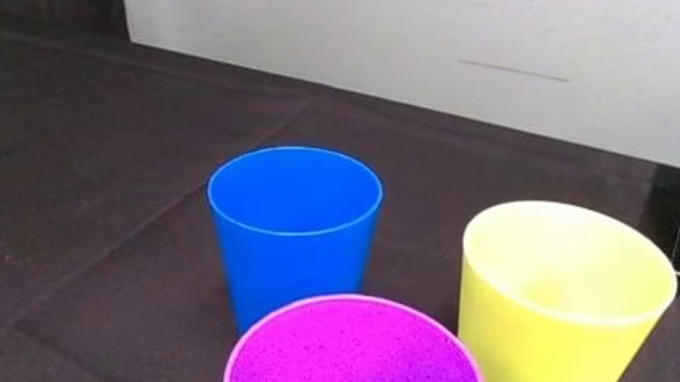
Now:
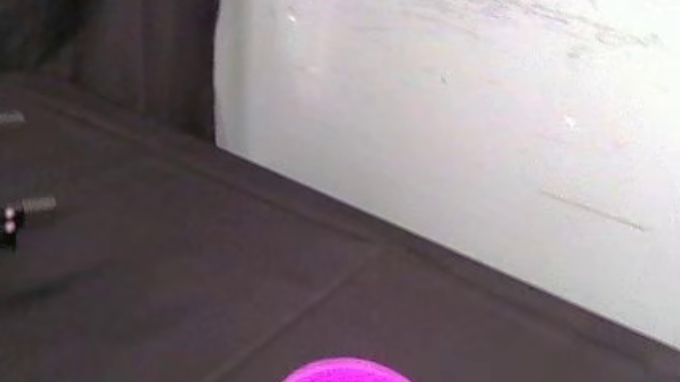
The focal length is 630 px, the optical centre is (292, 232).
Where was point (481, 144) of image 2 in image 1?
[401, 21]
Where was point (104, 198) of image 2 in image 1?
[14, 91]
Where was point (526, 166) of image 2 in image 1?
[447, 37]
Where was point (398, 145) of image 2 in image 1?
[319, 38]
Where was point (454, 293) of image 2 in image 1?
[389, 131]
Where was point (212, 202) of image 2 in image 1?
[132, 85]
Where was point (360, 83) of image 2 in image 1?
out of view
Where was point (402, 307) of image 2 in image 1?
[338, 146]
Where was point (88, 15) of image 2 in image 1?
out of view
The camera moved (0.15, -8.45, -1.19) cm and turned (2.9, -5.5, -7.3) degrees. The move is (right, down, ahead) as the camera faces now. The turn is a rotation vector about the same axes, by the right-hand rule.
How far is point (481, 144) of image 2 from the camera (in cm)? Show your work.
Same point in image 1: (401, 21)
Lens distortion: small
Corrected for the turn = (401, 21) rotated by (-2.9, 5.5, 7.3) degrees = (487, 71)
Disparity in y = 71 - 144 = -73 px
Pixels from centre = 71 - 232 = -161 px
Depth = (focal length * move down - pixels from centre * move ahead) / disparity = (630 * (-8.45) - (-161) * (-1.19)) / (-73) = (-5323.5 - 191.59) / (-73) = -5515.09 / (-73) = 75.5 cm
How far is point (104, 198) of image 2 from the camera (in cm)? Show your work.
Same point in image 1: (14, 91)
Lens distortion: small
Corrected for the turn = (14, 91) rotated by (-2.9, 5.5, 7.3) degrees = (103, 100)
Disparity in y = 100 - 198 = -98 px
Pixels from centre = 100 - 232 = -132 px
Depth = (focal length * move down - pixels from centre * move ahead) / disparity = (630 * (-8.45) - (-132) * (-1.19)) / (-98) = (-5323.5 - 157.08) / (-98) = -5480.58 / (-98) = 55.9 cm
